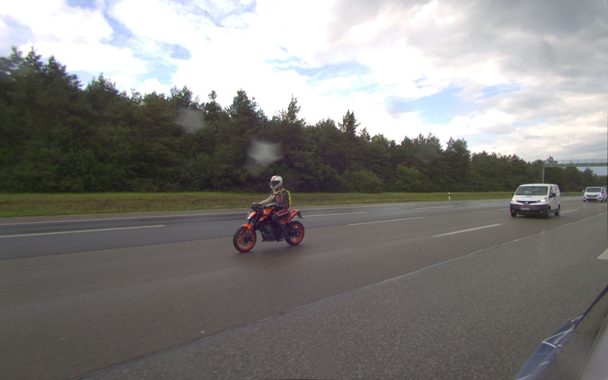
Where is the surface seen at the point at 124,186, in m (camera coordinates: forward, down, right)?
(25.80, -0.01, -14.40)

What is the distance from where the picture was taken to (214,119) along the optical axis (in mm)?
44772

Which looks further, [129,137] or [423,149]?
[423,149]

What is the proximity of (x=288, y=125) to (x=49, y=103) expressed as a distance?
881 inches

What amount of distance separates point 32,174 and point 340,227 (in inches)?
860

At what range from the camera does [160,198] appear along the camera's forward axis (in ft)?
77.1

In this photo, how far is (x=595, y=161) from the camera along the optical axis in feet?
255

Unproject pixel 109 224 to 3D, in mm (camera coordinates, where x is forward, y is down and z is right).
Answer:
(11808, 1364, -7142)

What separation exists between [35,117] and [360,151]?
43.6 meters

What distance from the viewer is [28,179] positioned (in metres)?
21.4

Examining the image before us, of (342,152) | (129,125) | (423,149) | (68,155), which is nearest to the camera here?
(68,155)

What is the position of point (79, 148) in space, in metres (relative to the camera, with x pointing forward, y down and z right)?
(24.76, -2.92, -17.40)

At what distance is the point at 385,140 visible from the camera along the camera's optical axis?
67667 mm

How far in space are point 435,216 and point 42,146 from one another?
2755 cm

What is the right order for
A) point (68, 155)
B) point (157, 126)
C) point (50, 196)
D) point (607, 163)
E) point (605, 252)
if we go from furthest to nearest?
point (607, 163) > point (157, 126) > point (68, 155) > point (50, 196) > point (605, 252)

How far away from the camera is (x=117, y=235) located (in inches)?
362

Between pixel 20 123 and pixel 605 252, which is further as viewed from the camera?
pixel 20 123

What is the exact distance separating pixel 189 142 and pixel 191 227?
25139mm

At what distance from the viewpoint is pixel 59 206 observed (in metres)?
18.9

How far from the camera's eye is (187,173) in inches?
1147

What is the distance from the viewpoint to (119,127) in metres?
26.0

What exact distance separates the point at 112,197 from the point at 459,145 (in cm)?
6415

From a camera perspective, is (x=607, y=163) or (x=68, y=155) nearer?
(x=68, y=155)
